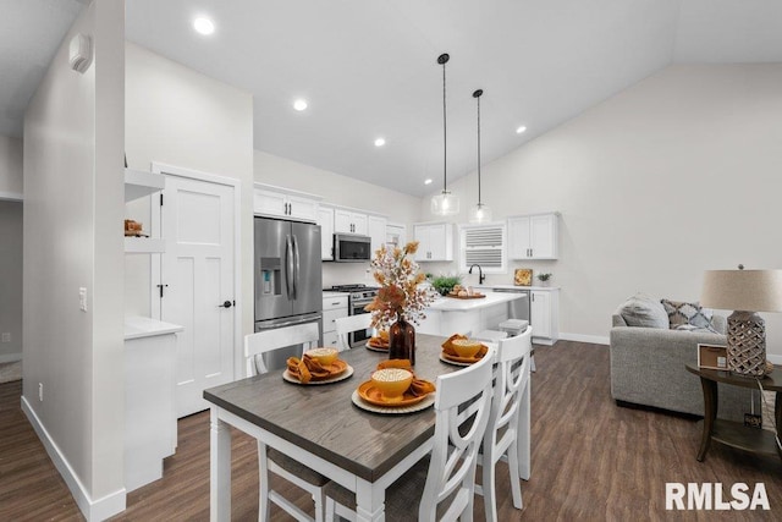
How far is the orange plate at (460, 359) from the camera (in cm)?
178.1
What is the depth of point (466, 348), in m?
1.809
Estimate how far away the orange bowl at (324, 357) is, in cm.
164.2
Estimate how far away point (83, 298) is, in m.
1.871
